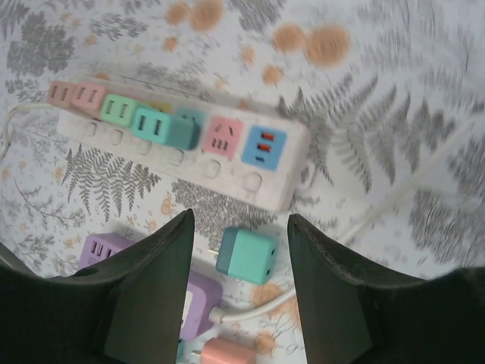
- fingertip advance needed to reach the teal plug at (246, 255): 33 millimetres.
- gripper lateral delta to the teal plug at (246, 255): 4 millimetres right.
